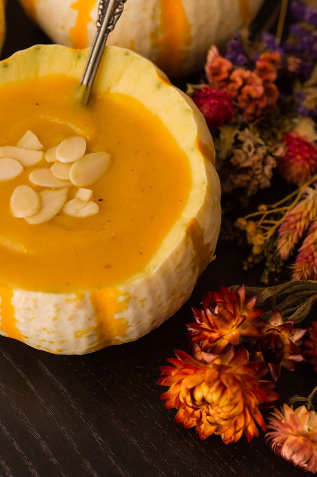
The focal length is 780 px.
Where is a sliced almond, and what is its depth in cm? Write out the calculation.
Location: (49, 205)
Opposite edges: (32, 224), (66, 187)
Size in the image = √((66 − 32)² + (224 − 187)²) = 50 px
True size ≈ 1.9 cm
Distance from the camera = focal length × true size / size in the image = 780 × 1.9 / 50 = 29.6 cm
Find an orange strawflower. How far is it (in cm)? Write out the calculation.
Location: (218, 393)
Opposite edges: (160, 378), (274, 400)
Size in the image = √((274 − 160)² + (400 − 378)²) = 116 px
True size ≈ 4.1 cm
Distance from the camera = focal length × true size / size in the image = 780 × 4.1 / 116 = 27.6 cm
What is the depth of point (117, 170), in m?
0.31
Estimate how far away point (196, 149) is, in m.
0.31
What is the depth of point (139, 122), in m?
0.32
